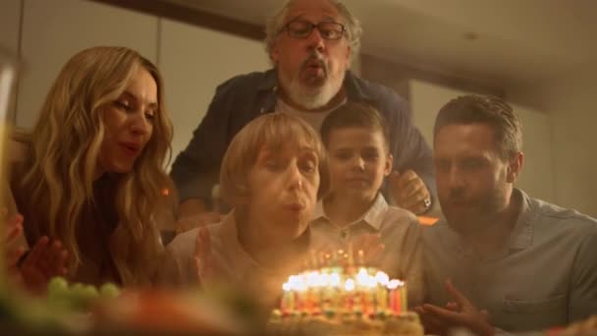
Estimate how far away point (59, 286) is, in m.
0.905
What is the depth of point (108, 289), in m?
0.913
